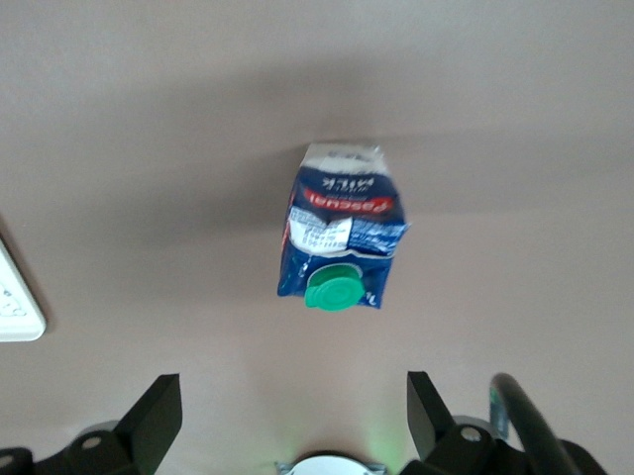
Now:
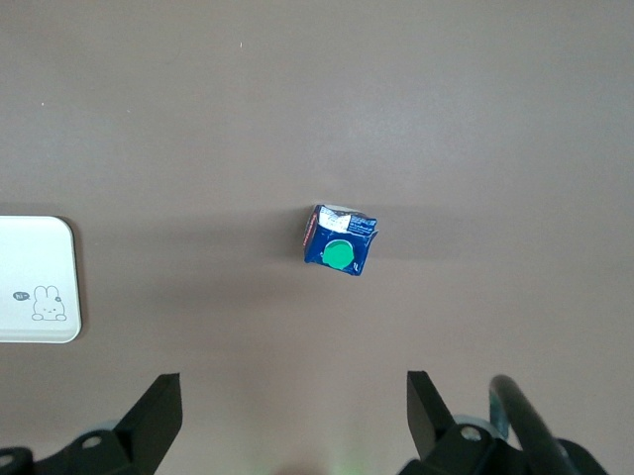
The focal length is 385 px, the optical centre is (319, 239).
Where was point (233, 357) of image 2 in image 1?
[232, 344]
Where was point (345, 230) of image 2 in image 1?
[342, 247]
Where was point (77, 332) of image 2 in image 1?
[44, 328]
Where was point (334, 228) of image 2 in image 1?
[319, 248]
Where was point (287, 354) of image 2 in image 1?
[299, 338]
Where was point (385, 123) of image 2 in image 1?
out of view
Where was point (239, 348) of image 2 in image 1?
[237, 334]
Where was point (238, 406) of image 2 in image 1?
[250, 390]
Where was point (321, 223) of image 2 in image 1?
[294, 239]
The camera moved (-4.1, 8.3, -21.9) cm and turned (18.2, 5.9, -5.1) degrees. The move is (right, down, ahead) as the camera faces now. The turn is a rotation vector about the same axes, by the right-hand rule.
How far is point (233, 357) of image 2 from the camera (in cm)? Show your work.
In image 1: (232, 344)
Lens distortion: small
With the camera's turn undone = (232, 344) rotated by (-18.2, -5.9, 5.1) degrees = (155, 487)
Disparity in y = 487 - 357 = 130 px
Pixels from centre = 487 - 239 = 248 px
Depth = (focal length × move down - pixels from centre × move ahead) / disparity = (385 × 8.3 - 248 × (-21.9)) / 130 = (3195.5 - (-5431.2)) / 130 = 8626.7 / 130 = 66.4 cm
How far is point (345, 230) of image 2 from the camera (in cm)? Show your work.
In image 1: (342, 247)
Lens distortion: small
With the camera's turn undone = (342, 247) rotated by (-18.2, -5.9, 5.1) degrees = (296, 375)
Disparity in y = 375 - 230 = 145 px
Pixels from centre = 375 - 239 = 136 px
Depth = (focal length × move down - pixels from centre × move ahead) / disparity = (385 × 8.3 - 136 × (-21.9)) / 145 = (3195.5 - (-2978.4)) / 145 = 6173.9 / 145 = 42.6 cm
